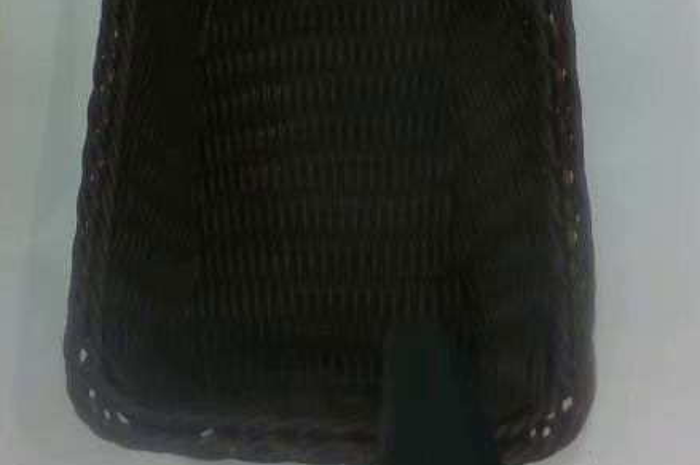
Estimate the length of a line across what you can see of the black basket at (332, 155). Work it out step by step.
Physical span ≈ 20.0 cm
Opposite edges: (90, 123), (579, 123)
Span in pixels = 579 − 90 = 489 px
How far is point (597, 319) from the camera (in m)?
0.453
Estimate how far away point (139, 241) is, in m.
0.415
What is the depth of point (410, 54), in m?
0.500
